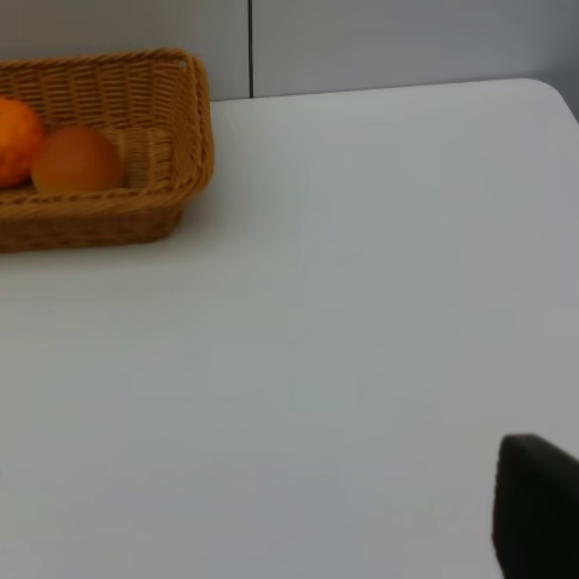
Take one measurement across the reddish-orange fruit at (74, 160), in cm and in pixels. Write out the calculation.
True size ≈ 6.5 cm
Endpoints: (33, 160), (121, 160)
Apparent size = 121 - 33 = 88 px
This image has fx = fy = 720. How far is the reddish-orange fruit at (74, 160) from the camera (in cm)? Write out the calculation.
Distance = focal length * true size / apparent size = 720 * 6.5 / 88 = 53.2 cm
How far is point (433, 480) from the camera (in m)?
0.404
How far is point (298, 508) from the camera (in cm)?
39.8
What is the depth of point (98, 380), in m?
0.468
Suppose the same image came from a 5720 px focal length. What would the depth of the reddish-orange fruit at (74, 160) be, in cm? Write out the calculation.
Distance = focal length * true size / apparent size = 5720 * 6.5 / 88 = 422.5 cm
